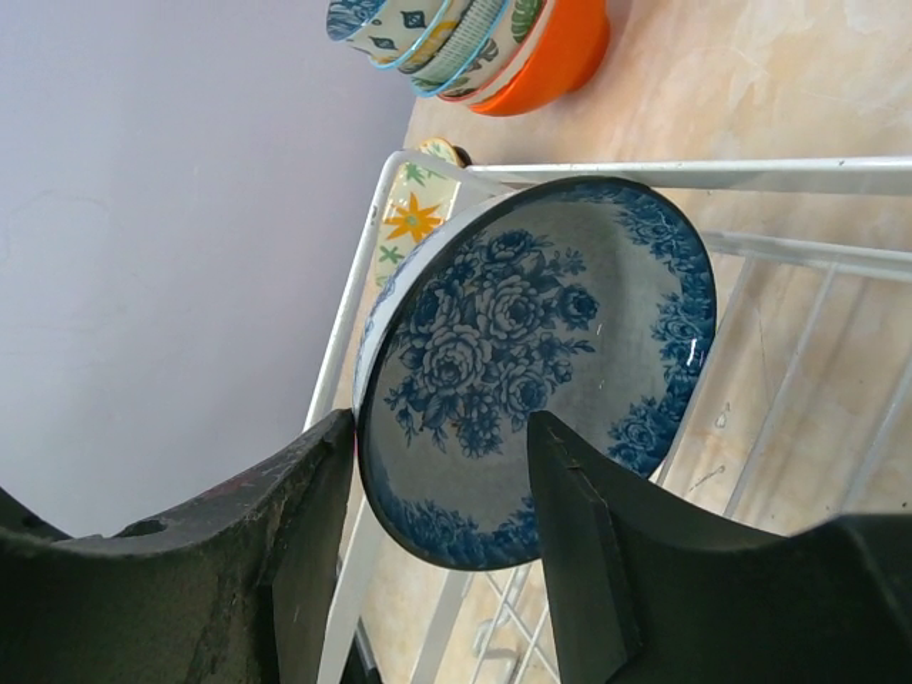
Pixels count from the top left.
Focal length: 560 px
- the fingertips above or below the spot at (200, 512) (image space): above
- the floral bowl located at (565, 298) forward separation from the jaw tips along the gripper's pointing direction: 4.2 cm
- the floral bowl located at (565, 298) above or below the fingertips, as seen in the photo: above
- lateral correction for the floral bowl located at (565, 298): right
